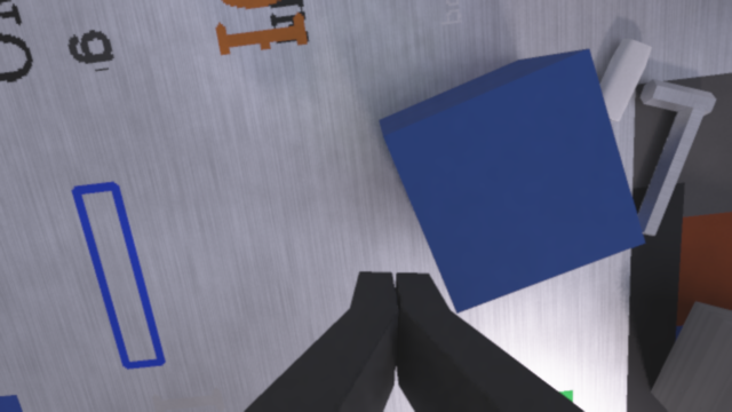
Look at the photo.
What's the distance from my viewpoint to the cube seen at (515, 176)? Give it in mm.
The cube seen at (515, 176) sits about 117 millimetres away.

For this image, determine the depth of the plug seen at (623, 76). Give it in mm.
About 155 millimetres from the camera.

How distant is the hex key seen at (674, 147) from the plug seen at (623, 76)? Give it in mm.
Around 32 millimetres, point to point.

